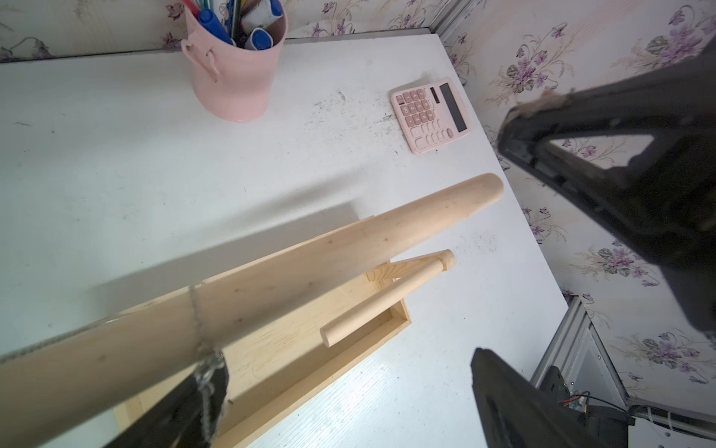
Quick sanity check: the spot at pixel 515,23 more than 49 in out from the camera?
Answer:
No
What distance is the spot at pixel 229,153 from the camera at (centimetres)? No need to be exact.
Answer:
The camera is 32 cm from the spot at pixel 229,153.
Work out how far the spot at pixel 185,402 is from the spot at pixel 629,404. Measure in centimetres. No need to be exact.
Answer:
That's roughly 102 cm.
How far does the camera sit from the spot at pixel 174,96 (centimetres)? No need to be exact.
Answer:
It's about 30 cm away.
